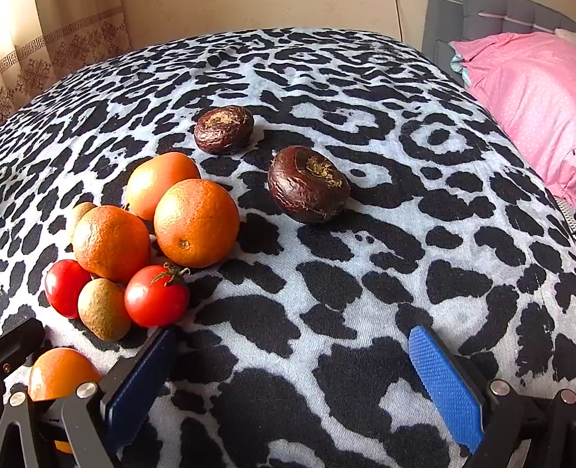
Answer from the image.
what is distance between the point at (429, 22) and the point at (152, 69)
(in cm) Around 159.4 centimeters.
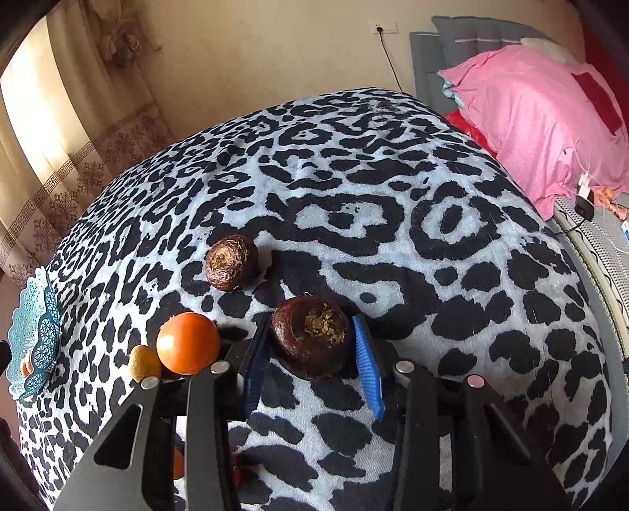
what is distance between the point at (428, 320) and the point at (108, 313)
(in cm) Around 28.1 centimeters.
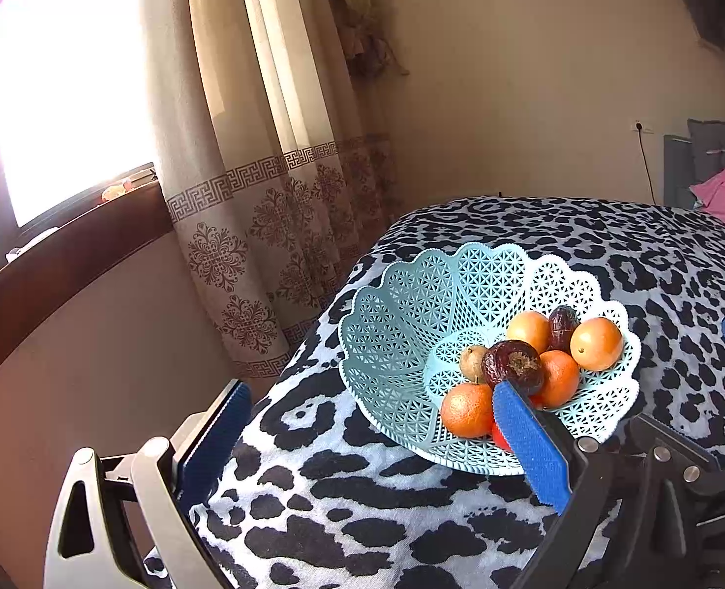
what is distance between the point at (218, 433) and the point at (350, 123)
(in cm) Around 136.3 centimeters.
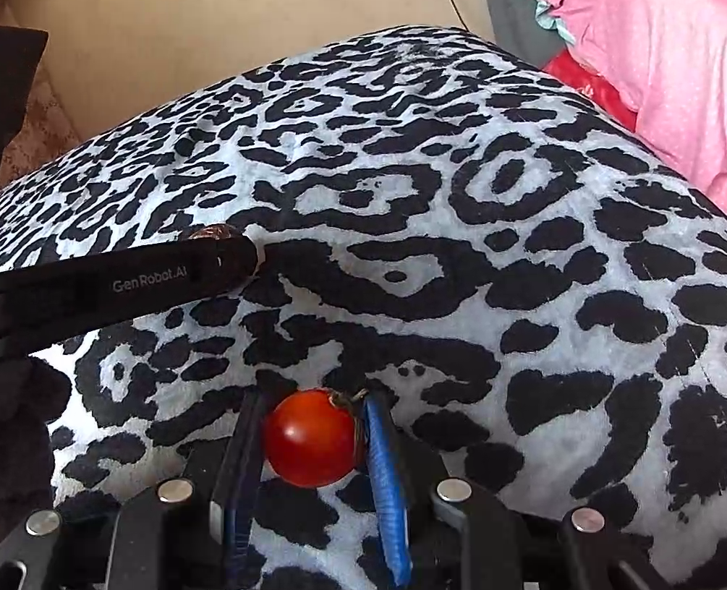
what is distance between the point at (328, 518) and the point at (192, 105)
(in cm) Around 46.3 centimeters.
